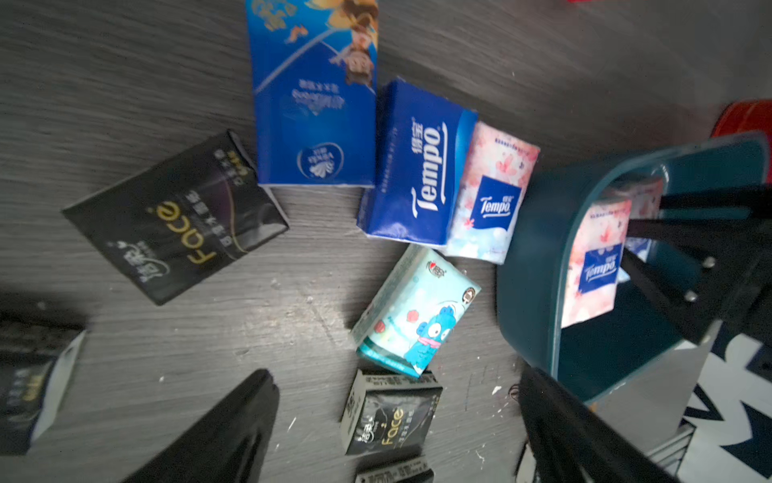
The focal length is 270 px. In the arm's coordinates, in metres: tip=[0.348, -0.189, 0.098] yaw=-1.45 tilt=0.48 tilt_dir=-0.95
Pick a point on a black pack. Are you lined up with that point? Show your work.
Black pack: at (390, 412)
Where the gripper would land: (337, 290)
Gap right in the picture ≈ 0.026 m
Gap up in the picture ≈ -0.078 m
Picture right, in the arm's axes = (cos(yaw), sin(yaw)) = (cos(-1.45), sin(-1.45)) = (0.121, -0.993)
Picture up, in the arm's axes = (-sin(yaw), cos(yaw)) = (0.993, 0.121)
Move = gap right × picture right + gap up × picture up = 0.026 × (0.121, -0.993) + (-0.078) × (0.993, 0.121) = (-0.074, -0.035) m
Goal = tip + move = (0.348, -0.189) + (-0.074, -0.035) = (0.274, -0.224) m
Distance to move = √((-0.074)² + (-0.035)²) = 0.082 m
Lined up (within 0.02 m)? 0.082 ≥ 0.02, so no
